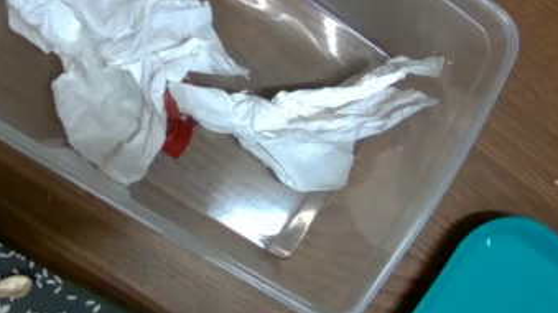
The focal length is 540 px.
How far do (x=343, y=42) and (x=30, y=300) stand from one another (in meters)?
0.27

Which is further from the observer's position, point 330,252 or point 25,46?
point 330,252

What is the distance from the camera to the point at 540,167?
41.4cm

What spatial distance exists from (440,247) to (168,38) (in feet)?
0.78

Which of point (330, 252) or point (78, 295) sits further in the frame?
point (330, 252)

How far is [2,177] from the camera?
32.1 centimetres

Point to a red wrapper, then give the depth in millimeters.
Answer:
[178,135], 314 millimeters

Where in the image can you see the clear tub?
(402,249)

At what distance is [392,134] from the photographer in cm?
38.3

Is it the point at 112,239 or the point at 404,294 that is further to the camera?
the point at 404,294

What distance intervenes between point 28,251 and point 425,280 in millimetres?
274

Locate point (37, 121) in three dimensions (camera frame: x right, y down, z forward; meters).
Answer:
(-0.155, -0.023, 0.328)

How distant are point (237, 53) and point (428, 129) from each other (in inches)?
5.10

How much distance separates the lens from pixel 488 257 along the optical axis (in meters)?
0.40

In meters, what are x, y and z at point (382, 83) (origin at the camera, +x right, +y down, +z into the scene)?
(0.060, -0.043, 0.333)

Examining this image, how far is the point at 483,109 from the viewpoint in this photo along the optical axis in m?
0.29

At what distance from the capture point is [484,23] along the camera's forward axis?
0.29 metres

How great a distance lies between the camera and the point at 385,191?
38.4 centimetres

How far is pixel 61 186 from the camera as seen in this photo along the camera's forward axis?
1.083 ft
